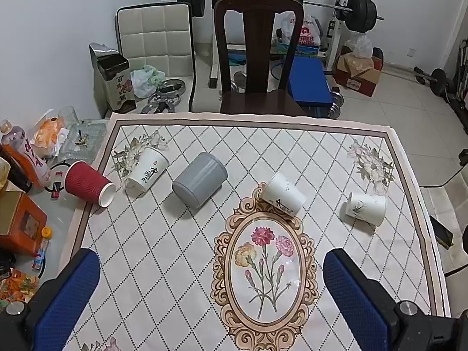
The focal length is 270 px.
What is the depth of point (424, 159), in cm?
158.7
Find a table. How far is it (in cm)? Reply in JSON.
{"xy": [163, 290], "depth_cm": 49.7}
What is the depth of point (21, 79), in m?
0.644
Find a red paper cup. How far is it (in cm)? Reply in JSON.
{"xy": [88, 182], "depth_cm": 57.8}
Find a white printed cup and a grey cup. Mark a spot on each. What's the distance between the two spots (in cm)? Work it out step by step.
White printed cup: at (145, 169), depth ≈ 61.2 cm
Grey cup: at (200, 180), depth ≈ 57.0 cm
Difference across the image ≈ 13.0 cm
Depth difference = 61.2 − 57.0 = 4.2 cm
Distance = √(difference across the image² + depth difference²) = √(13.0² + 4.2²) = 13.7 cm
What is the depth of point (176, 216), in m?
0.599
